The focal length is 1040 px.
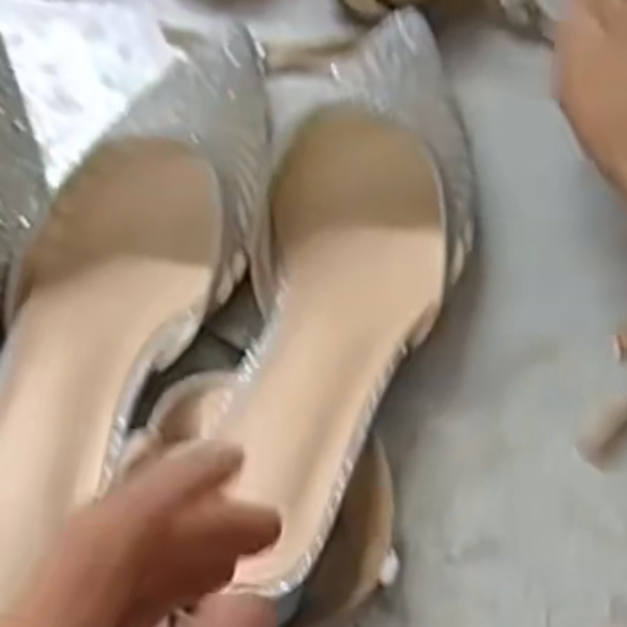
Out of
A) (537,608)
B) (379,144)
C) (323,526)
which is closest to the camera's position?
(323,526)

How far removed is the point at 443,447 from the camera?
1.298 feet

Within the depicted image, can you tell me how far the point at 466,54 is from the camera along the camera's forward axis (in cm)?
51.0

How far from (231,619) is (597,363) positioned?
236 mm

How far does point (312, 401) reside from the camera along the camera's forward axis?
0.36m

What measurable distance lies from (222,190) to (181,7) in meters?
0.14

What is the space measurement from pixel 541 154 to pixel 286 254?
11.8cm

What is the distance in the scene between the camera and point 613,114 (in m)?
0.38

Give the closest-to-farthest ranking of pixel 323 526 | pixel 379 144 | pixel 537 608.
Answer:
1. pixel 323 526
2. pixel 537 608
3. pixel 379 144

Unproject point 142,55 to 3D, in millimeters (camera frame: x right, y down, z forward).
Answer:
(-76, -114, 470)

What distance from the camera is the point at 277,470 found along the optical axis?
0.35 metres

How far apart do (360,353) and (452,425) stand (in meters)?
0.05

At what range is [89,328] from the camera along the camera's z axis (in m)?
0.39

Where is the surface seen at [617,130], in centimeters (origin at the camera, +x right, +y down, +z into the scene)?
(10.6, -6.3, 37.7)

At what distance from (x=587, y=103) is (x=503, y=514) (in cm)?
15.2

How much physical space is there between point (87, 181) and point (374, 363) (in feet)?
0.49

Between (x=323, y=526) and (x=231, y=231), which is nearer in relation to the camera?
(x=323, y=526)

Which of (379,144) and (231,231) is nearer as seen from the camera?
(231,231)

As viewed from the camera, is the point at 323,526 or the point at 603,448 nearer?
the point at 323,526

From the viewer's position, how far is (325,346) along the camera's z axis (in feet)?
1.24

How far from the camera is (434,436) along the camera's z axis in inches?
15.69

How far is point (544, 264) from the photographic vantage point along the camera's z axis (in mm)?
432

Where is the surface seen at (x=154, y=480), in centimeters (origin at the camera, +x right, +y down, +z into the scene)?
(-3.5, 3.7, 22.4)
